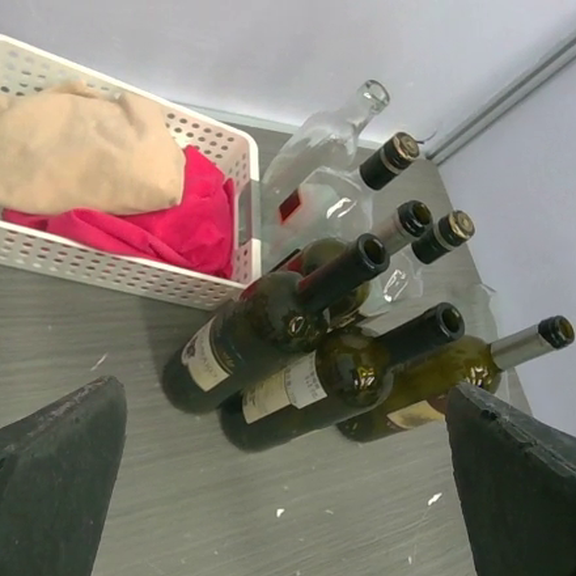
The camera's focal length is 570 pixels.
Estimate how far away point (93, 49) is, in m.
0.643
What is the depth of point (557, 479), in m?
0.084
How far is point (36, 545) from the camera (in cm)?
9.6
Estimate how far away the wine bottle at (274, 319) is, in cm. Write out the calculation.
Physical size ≈ 6.6 cm
Opposite edges: (252, 284), (296, 355)
Size in pixels = √((296 - 252)² + (355 - 284)²) = 84 px
Depth = focal length × physical size / size in pixels = 570 × 6.6 / 84 = 44.8 cm
